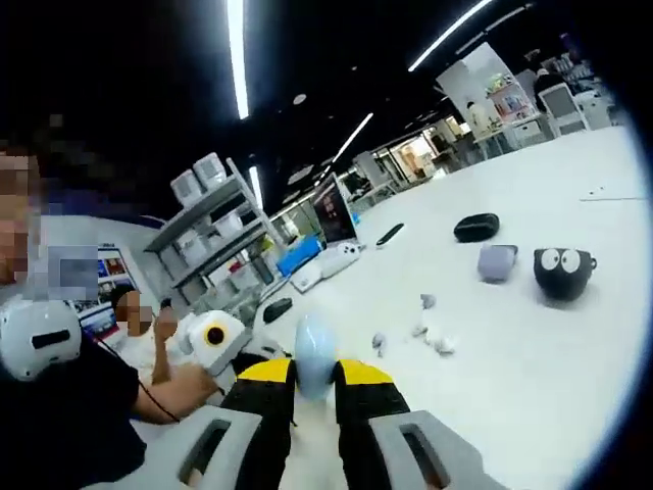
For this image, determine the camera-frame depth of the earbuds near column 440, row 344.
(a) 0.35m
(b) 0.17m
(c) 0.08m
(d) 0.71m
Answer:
b
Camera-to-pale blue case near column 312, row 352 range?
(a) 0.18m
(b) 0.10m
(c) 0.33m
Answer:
b
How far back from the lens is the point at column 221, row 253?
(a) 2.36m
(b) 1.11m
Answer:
a
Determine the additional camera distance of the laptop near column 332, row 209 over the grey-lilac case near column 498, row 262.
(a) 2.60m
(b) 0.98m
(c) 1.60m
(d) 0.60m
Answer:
d
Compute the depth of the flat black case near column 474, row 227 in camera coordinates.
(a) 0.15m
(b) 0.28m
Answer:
b
